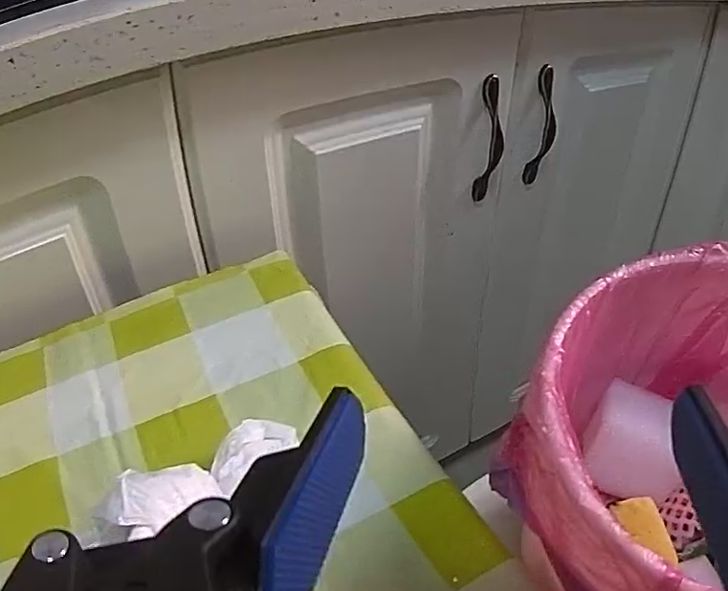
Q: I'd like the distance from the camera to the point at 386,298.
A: 593 millimeters
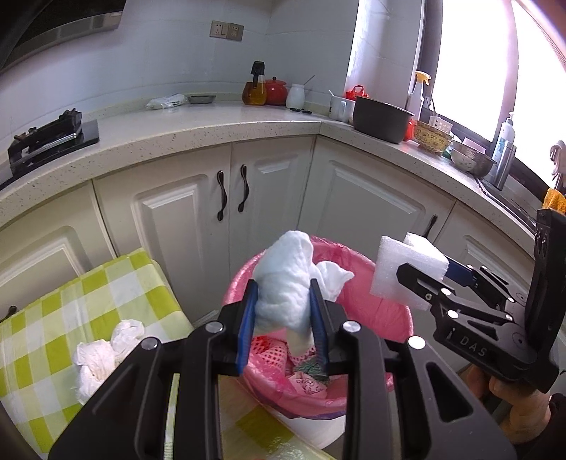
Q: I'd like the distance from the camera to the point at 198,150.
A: 383 millimeters
